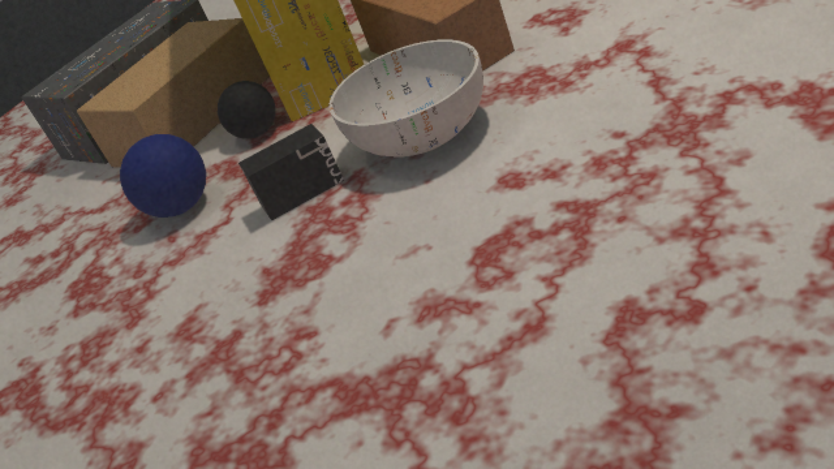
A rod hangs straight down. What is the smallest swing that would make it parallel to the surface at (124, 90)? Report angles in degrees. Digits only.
90

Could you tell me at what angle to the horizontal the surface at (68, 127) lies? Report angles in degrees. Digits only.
90

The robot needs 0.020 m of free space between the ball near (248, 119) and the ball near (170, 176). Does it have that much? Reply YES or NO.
YES

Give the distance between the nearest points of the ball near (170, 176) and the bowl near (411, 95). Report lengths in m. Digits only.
0.099

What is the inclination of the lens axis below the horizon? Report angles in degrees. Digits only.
34

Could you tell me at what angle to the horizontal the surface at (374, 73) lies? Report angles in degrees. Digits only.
84

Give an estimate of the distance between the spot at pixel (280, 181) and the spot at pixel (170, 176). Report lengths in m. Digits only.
0.079

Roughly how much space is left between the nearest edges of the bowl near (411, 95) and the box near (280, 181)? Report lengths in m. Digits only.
0.011

